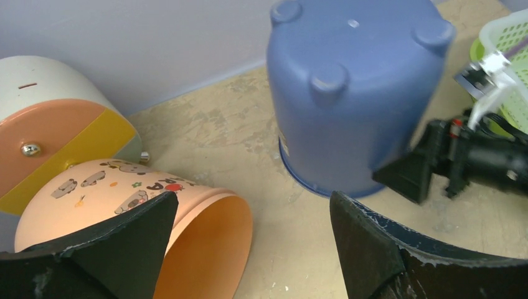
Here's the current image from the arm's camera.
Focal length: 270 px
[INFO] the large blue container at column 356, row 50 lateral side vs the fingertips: Right.
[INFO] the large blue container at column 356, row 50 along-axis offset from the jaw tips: 176 mm.
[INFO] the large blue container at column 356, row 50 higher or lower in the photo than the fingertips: Higher.
